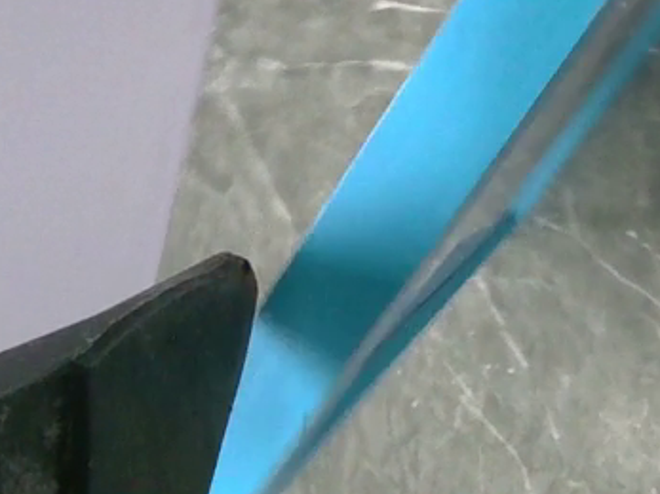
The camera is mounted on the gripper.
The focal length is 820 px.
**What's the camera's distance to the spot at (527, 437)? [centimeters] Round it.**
I'd estimate 47 centimeters.

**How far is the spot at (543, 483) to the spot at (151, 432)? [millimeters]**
Estimated: 394 millimeters.

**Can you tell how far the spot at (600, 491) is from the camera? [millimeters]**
I'd estimate 443 millimeters.

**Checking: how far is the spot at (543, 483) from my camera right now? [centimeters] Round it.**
The depth is 47 centimeters.

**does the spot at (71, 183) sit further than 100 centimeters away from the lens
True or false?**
False

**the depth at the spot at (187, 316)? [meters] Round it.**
The camera is 0.13 meters from the spot at (187, 316).

